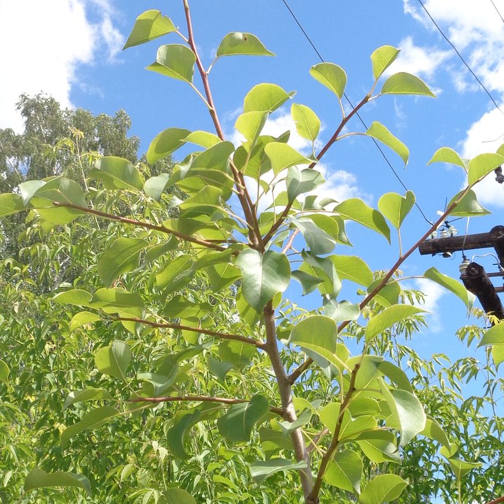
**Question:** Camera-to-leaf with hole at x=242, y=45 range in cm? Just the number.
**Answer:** 110.8

